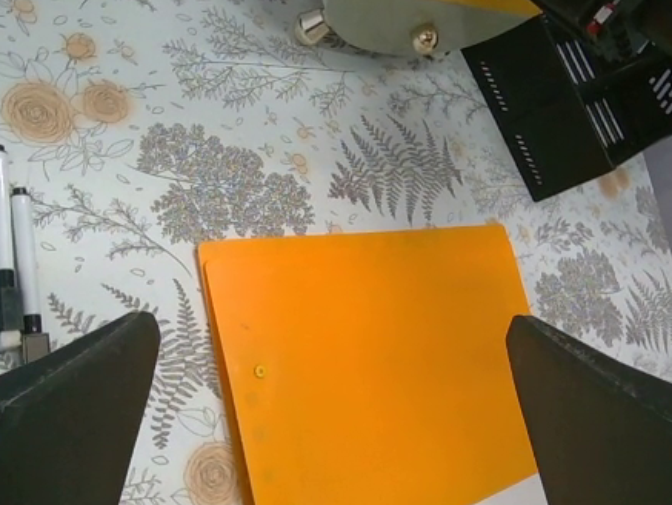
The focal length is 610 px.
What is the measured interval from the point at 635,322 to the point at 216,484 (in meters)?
0.512

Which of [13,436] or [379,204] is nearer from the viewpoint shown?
[13,436]

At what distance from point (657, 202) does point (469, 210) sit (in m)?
0.400

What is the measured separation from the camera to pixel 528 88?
577 millimetres

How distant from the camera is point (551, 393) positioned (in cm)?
12.1

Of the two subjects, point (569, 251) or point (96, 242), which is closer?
point (96, 242)

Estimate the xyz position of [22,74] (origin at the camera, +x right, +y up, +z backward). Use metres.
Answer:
(-0.185, 0.105, -0.353)

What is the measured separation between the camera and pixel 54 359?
109 mm

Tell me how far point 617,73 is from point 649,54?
41 mm

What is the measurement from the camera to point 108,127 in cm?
37.5

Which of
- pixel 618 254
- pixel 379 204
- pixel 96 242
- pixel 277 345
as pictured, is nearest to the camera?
pixel 96 242

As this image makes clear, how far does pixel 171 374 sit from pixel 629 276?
543 mm

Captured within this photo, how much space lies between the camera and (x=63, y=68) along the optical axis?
368 mm

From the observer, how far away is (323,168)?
46.5cm

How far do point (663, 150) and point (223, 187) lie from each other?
2.138 ft

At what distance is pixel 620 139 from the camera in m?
0.752

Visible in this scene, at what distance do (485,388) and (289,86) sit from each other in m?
0.286

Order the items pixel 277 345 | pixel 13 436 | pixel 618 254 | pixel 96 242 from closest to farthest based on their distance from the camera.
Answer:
1. pixel 13 436
2. pixel 96 242
3. pixel 277 345
4. pixel 618 254

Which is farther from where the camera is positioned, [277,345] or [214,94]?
[214,94]

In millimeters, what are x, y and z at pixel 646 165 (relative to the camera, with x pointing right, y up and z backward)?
(422, 118, -815)

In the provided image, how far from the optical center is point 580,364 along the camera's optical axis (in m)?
0.108

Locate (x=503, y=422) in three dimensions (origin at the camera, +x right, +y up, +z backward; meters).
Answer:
(0.136, -0.138, -0.488)

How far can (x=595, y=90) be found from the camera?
74.3 cm
